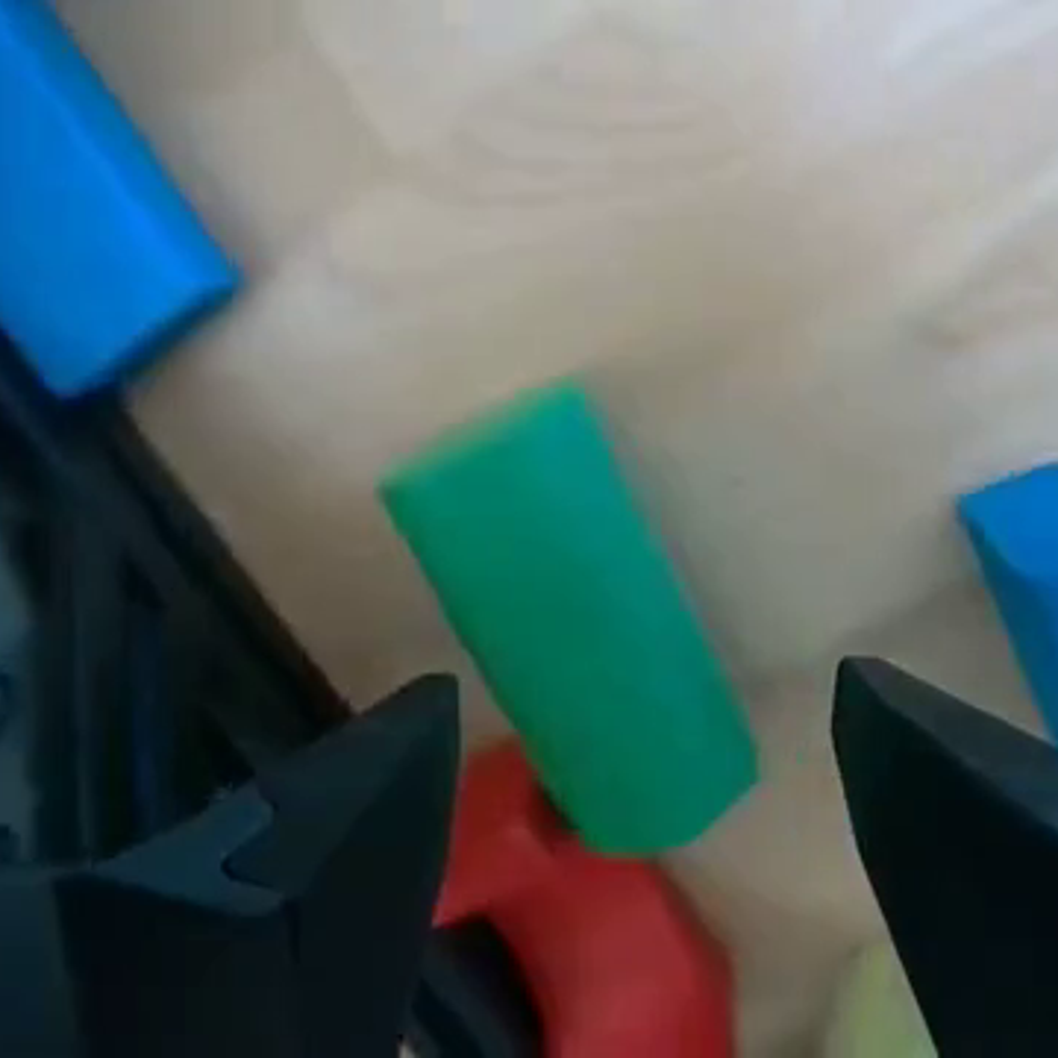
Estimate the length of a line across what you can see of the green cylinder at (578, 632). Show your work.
True span ≈ 3.0 cm
Endpoints: (488, 678), (677, 583)
Span in pixels = √((677 - 488)² + (678 - 583)²) = 212 px
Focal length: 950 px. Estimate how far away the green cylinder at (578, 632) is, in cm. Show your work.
Distance = focal length · true span / span in pixels = 950 · 3.0 / 212 = 13.4 cm
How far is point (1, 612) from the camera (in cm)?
12.7
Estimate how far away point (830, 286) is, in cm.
13.5
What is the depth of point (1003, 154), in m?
0.126
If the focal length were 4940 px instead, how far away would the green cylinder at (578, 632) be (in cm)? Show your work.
Distance = focal length · true span / span in pixels = 4940 · 3.0 / 212 = 69.9 cm
